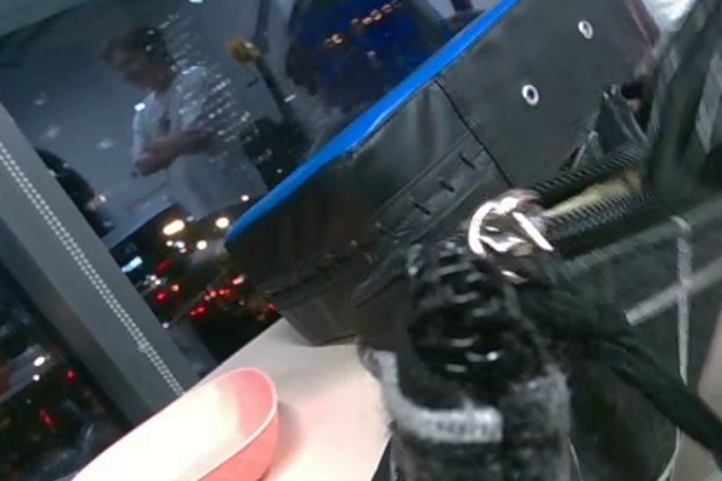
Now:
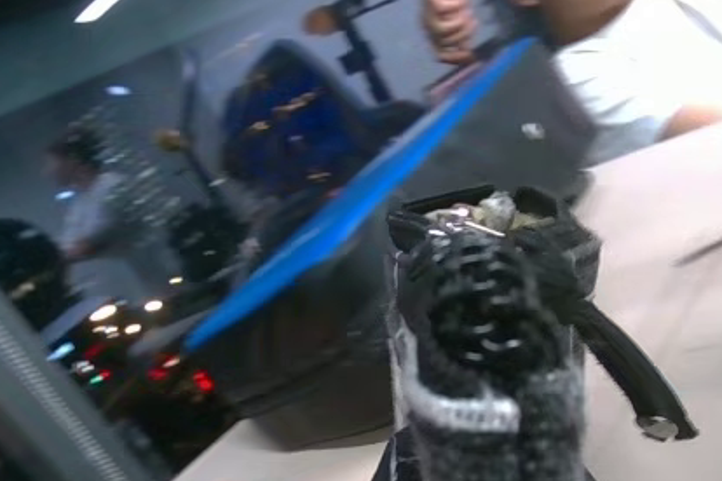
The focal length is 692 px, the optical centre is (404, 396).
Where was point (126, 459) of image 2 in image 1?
[179, 356]
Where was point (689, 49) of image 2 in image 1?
out of view
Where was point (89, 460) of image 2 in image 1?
[145, 355]
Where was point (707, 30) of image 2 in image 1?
out of view
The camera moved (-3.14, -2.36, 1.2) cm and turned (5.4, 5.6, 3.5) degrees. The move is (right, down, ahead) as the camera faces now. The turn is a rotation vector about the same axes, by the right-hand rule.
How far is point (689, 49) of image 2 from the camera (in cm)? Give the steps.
Match in image 1: out of view, so can't triangulate
Depth ≈ 83.6 cm
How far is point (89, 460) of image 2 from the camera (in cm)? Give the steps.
Match in image 1: (145, 355)
Lens distortion: small
Corrected for the turn = (145, 355) rotated by (-5.4, -5.6, -3.5) degrees = (65, 439)
Parallax in x = 65 − 89 = -24 px
Pixels from centre = 65 − 404 = -339 px
Depth = (focal length × move right − pixels from centre × move ahead) / parallax = (692 × (-3.14) − (-339) × 1.2) / (-24) = (-2172.88 − (-406.8)) / (-24) = -1766.08 / (-24) = 73.6 cm
